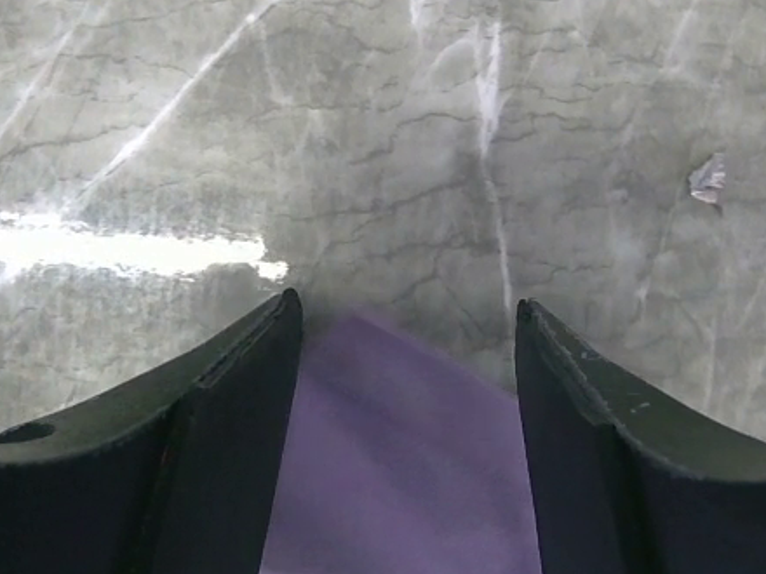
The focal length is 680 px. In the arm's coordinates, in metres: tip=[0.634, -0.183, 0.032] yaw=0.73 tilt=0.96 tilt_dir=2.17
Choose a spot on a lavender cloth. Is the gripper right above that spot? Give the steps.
Lavender cloth: at (403, 531)
Spot straight below the gripper: (400, 310)
Gap right in the image ≈ 0.001 m
Gap up in the image ≈ -0.051 m
Image right, in the arm's axes = (cos(yaw), sin(yaw)) = (cos(0.73), sin(0.73)) = (0.745, 0.667)
Image up, in the arm's axes = (-sin(yaw), cos(yaw)) = (-0.667, 0.745)
Move = gap right × image right + gap up × image up = 0.001 × (0.745, 0.667) + (-0.051) × (-0.667, 0.745) = (0.035, -0.037) m
New position = tip + move = (0.634, -0.183) + (0.035, -0.037) = (0.669, -0.220) m
Distance to move = √(0.035² + (-0.037)²) = 0.051 m
Lined up (within 0.02 m)? 0.051 ≥ 0.02, so no
